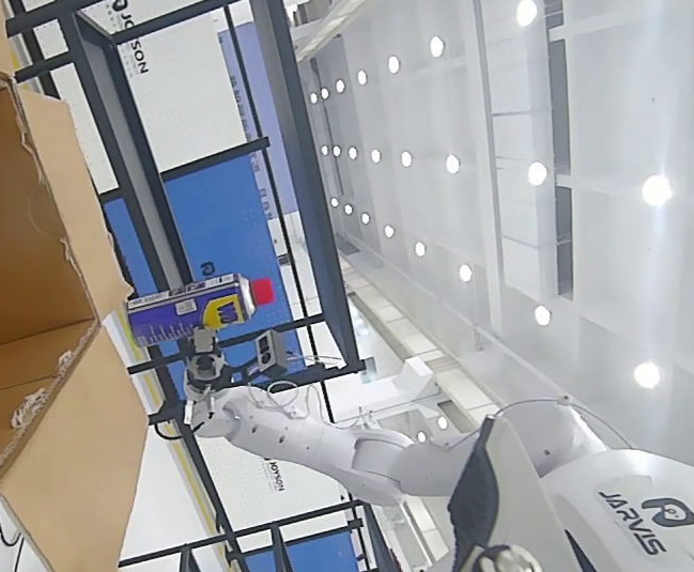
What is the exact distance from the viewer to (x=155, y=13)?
9.039 ft

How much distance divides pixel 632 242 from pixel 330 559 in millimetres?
3756

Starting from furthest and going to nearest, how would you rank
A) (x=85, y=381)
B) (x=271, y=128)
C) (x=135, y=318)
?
(x=271, y=128) > (x=135, y=318) > (x=85, y=381)

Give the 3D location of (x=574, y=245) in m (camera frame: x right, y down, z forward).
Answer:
(2.073, -0.338, 5.401)

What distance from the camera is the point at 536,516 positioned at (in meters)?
0.101

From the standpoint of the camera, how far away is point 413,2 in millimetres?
6219

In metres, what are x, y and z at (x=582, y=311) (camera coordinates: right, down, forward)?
(2.178, 0.269, 5.357)

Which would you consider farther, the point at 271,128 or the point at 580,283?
the point at 580,283

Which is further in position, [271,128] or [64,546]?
[271,128]

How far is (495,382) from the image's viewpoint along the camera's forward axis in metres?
5.950

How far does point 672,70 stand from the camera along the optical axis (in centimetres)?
446.0

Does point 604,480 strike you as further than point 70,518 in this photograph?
Yes

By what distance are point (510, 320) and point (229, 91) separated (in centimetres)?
420.0

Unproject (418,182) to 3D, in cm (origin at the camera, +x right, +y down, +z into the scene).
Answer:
(81.7, -120.0, 680.9)

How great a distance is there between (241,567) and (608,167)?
4.406 metres

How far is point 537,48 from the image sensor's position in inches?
208.40

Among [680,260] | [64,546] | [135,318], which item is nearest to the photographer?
[64,546]

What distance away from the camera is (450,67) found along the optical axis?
6.031 metres

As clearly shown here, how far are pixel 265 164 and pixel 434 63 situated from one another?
12.137 feet

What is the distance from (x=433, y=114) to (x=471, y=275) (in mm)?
1801

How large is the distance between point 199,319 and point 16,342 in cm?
23.7

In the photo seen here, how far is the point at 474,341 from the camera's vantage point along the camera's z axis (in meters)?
6.446

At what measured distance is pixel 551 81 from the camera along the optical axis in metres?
5.287
